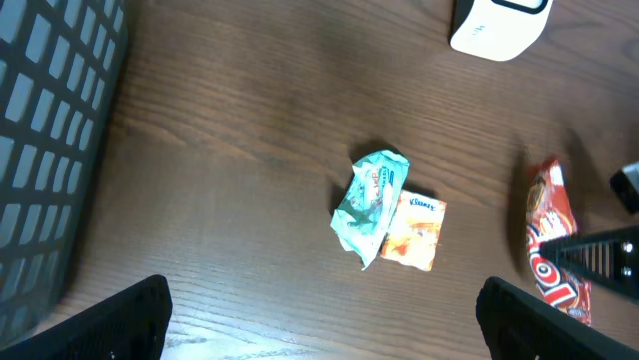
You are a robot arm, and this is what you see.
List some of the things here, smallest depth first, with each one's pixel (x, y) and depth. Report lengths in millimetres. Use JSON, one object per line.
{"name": "gray plastic basket", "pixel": [60, 60], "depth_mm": 217}
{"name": "light blue candy wrapper", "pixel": [362, 220], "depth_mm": 311}
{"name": "orange and white packet", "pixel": [412, 238], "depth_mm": 325}
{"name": "white and black device", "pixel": [494, 30], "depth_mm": 349}

